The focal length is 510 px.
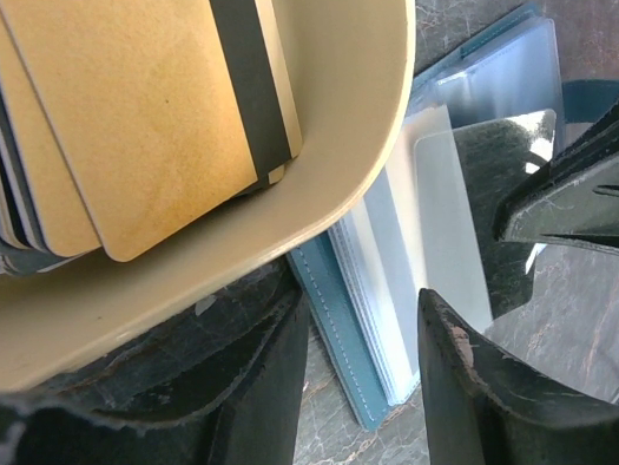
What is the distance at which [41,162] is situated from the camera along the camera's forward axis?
0.233 ft

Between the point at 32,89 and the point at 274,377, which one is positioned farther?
the point at 274,377

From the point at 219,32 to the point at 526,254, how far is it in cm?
15.2

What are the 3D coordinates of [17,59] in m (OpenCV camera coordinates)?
(-0.036, -0.022, 0.068)

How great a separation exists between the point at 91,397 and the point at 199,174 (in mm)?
61

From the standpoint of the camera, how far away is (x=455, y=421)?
8.2cm

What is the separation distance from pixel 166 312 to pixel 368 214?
83 millimetres

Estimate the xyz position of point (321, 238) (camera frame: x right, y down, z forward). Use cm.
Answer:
(0.4, 0.2, 14.7)

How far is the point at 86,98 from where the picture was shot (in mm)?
75

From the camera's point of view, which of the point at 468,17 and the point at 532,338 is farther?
the point at 532,338

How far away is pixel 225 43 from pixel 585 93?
21.5 centimetres

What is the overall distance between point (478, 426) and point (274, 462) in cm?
4.6

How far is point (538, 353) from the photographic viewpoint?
0.281m

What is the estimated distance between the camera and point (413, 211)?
6.35 inches

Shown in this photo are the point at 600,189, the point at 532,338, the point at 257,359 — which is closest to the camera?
the point at 257,359

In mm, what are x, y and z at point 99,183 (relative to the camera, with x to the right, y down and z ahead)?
(-30, -7, 77)

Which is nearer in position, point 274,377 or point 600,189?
point 274,377

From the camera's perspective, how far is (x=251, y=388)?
82 mm

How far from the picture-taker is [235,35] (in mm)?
97

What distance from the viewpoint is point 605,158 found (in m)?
0.166

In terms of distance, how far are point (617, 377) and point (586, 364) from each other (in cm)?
9.3

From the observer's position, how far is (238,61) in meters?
0.098

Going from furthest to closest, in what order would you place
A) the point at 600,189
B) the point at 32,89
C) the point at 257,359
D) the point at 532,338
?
the point at 532,338
the point at 600,189
the point at 257,359
the point at 32,89
